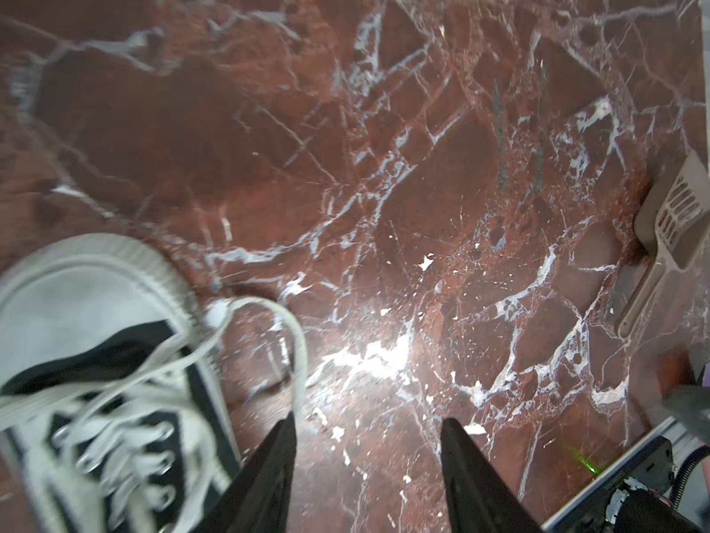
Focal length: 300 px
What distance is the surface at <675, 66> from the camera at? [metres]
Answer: Roughly 0.310 metres.
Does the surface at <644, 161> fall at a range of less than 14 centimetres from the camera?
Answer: no
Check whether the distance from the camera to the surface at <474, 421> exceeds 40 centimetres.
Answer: no
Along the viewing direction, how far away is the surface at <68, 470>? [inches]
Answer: 5.8 inches.
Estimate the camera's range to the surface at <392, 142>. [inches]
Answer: It's roughly 8.8 inches from the lens.
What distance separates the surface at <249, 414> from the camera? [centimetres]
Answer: Close to 21.3 centimetres.
